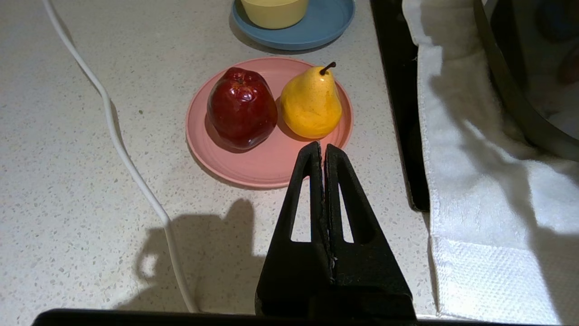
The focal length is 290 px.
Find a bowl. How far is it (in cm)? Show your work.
Position in the image: (274, 14)
Opposite edges: (247, 14), (304, 14)
Span in pixels = 304 - 247 = 57 px
Real span ≈ 9.1 cm
Depth = focal length × real span / span in pixels = 290 × 9.1 / 57 = 46.3 cm
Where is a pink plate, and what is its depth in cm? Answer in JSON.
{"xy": [258, 168], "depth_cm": 34.1}
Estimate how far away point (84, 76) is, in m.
0.42
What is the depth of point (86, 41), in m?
0.46
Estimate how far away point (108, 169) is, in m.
0.34
